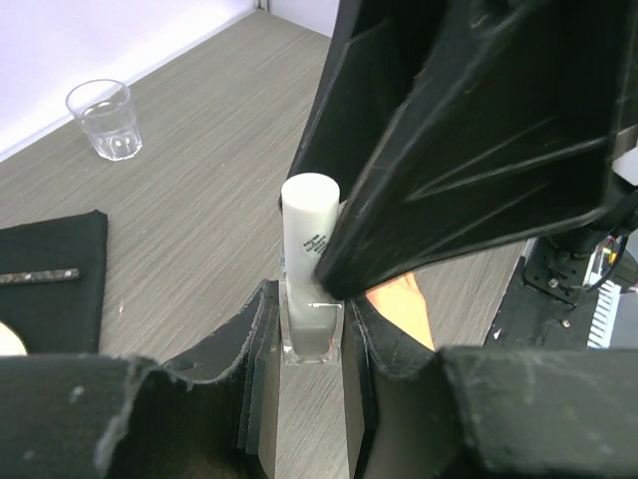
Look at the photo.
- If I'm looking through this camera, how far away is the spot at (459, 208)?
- 10.4 cm, roughly.
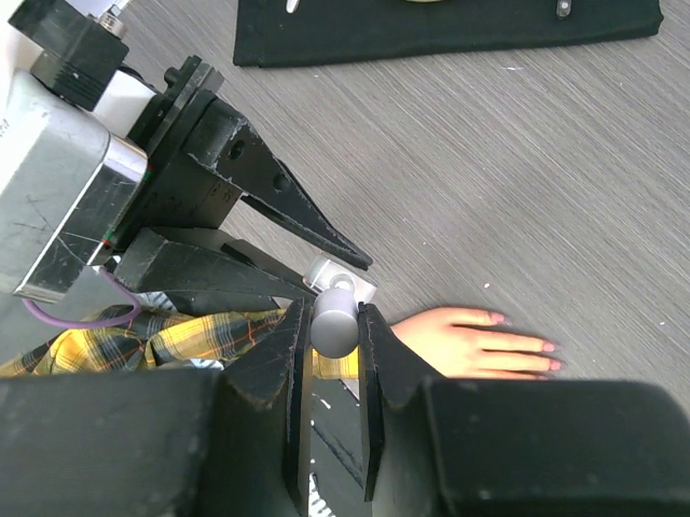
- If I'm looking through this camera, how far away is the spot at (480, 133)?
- 45.9 cm, roughly.
